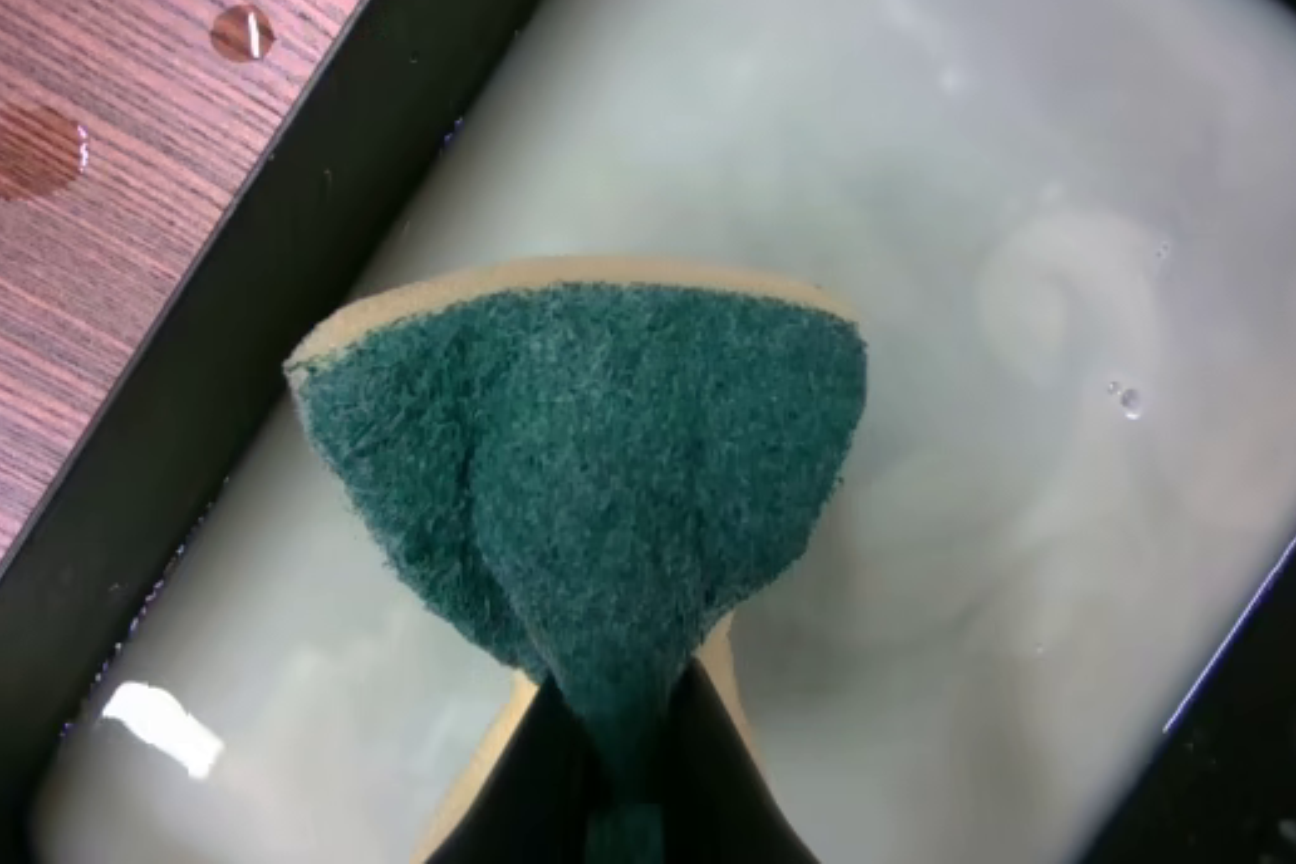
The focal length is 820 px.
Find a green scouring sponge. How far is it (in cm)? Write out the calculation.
Location: (583, 413)
Opposite edges: (442, 617), (855, 331)
Apparent span = sqrt((855 - 442)^2 + (617 - 331)^2) = 502 px
Actual span: about 5.0 cm
Depth = focal length * actual span / apparent span = 820 * 5.0 / 502 = 8.2 cm
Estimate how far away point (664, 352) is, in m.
0.08
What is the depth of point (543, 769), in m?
0.07
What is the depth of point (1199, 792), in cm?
14.3
